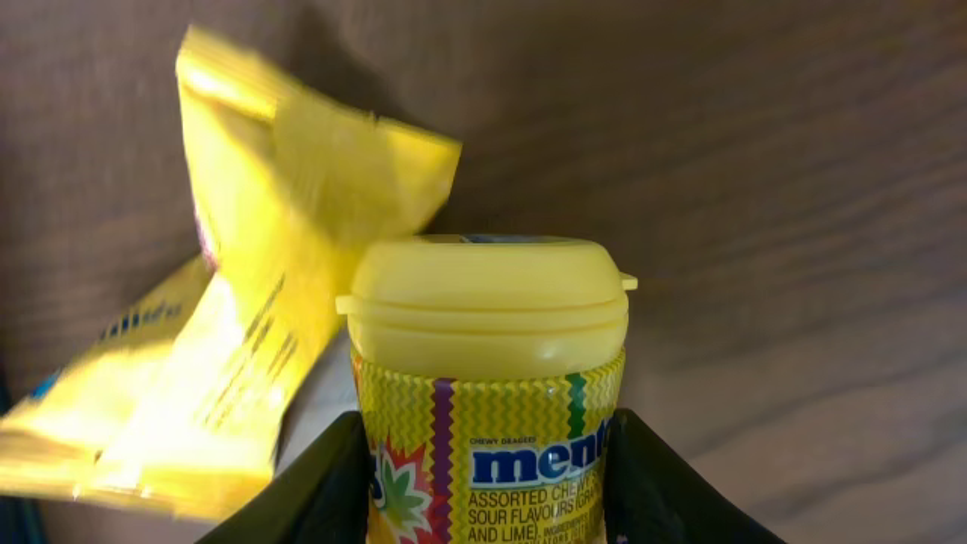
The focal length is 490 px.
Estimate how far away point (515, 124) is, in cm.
12.7
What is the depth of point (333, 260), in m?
0.115
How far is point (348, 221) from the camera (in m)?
0.114
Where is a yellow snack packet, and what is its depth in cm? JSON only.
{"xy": [259, 333], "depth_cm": 11.5}
